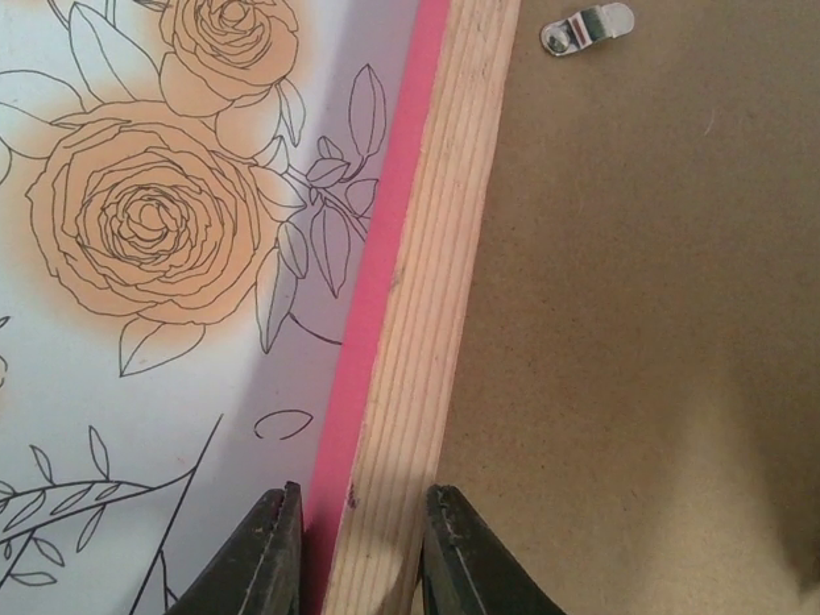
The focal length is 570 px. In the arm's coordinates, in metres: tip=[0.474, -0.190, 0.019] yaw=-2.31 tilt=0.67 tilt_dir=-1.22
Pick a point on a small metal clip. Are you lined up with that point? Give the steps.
Small metal clip: pixel (589, 32)
Spot straight below the gripper: (360, 520)
Offset right in the picture ~ 0.052 m
Offset up in the picture ~ 0.099 m
Picture right, in the arm's axes = (cos(yaw), sin(yaw)) = (cos(-2.31), sin(-2.31)) = (-0.674, -0.739)
Picture up, in the arm's axes = (-sin(yaw), cos(yaw)) = (0.739, -0.674)
Move = offset right * picture right + offset up * picture up = 0.052 * (-0.674, -0.739) + 0.099 * (0.739, -0.674) = (0.038, -0.105) m
Goal = tip + move = (0.474, -0.190) + (0.038, -0.105) = (0.512, -0.295) m
Distance to move = sqrt(0.038**2 + (-0.105)**2) = 0.112 m
Lined up (within 0.02 m)? 0.112 >= 0.02, so no
